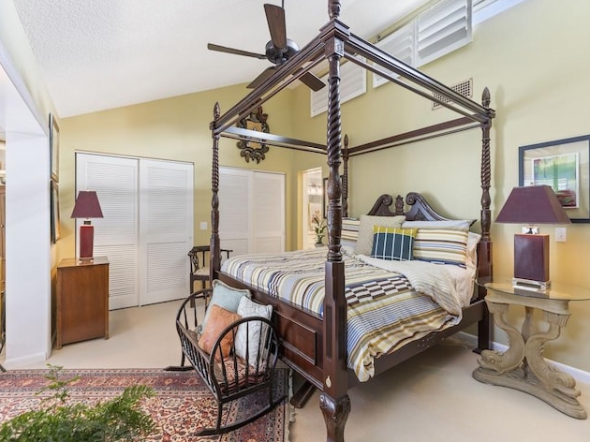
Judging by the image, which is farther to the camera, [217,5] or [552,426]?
[217,5]

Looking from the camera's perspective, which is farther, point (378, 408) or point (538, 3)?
point (538, 3)

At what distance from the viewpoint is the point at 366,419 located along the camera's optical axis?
72.9 inches

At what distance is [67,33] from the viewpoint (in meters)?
2.00

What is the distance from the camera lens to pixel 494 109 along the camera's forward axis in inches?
110

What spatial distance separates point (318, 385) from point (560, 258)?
2.25 meters

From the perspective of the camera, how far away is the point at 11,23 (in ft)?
5.61

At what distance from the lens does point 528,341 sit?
2.10 meters

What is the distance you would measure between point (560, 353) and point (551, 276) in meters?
0.63

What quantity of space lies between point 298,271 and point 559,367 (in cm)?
230

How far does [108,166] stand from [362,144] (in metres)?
3.36

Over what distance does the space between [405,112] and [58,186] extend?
4209 mm

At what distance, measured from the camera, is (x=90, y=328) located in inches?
115

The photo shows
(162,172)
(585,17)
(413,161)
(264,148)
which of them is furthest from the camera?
(264,148)

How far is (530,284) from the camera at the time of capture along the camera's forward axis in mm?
2160

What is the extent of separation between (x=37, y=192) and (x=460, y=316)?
3587 millimetres

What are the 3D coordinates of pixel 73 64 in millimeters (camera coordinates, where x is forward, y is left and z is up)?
(2377, 1782, 1263)

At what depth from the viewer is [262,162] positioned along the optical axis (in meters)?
5.11

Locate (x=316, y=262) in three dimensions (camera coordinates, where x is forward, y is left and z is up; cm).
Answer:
(266, -19, -38)

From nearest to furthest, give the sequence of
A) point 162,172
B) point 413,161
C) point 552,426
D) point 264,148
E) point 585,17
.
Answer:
1. point 552,426
2. point 585,17
3. point 413,161
4. point 162,172
5. point 264,148

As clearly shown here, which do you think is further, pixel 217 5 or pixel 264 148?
pixel 264 148

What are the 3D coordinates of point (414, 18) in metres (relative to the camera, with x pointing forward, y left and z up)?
(3.47, -1.41, 2.39)

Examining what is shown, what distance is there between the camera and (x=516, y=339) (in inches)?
85.0
